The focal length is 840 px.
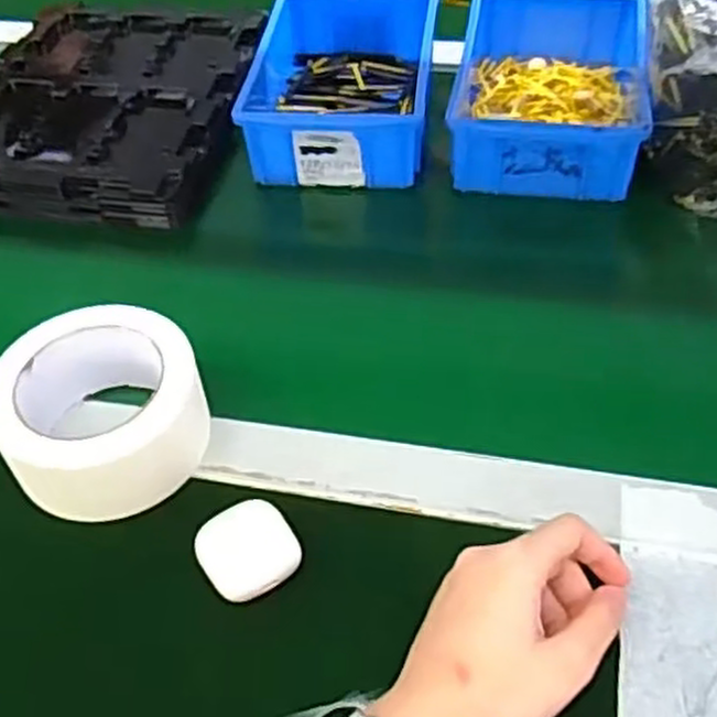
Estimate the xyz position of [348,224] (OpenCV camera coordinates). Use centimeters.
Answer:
(-0.8, -10.8, 67.4)

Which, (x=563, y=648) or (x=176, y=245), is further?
(x=176, y=245)

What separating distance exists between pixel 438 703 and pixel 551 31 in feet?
1.931

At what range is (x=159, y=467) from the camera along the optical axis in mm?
448

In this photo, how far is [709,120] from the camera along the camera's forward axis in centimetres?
56.3

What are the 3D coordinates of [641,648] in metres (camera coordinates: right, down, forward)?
(0.130, 0.134, 0.388)

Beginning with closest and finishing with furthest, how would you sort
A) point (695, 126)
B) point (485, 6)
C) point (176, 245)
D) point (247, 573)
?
point (247, 573)
point (695, 126)
point (176, 245)
point (485, 6)

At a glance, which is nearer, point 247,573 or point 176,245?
point 247,573

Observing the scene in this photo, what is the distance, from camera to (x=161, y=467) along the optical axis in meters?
0.448

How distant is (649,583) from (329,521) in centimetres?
16.0

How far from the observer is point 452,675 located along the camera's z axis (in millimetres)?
334

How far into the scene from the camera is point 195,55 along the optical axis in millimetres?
738

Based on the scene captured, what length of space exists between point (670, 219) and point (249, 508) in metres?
0.402

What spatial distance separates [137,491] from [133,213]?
0.260 metres

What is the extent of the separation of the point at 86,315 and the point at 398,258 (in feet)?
1.060

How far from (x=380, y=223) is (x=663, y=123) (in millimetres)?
219

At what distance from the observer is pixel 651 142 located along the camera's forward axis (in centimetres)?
60.1

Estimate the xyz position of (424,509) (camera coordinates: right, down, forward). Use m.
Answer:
(0.034, 0.079, 0.439)

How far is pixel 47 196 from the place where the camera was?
63.2 centimetres

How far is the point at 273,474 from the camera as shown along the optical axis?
0.459 metres

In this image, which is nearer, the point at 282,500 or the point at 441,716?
the point at 441,716

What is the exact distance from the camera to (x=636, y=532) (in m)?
0.426

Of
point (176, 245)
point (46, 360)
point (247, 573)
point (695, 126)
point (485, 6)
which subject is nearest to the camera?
point (247, 573)
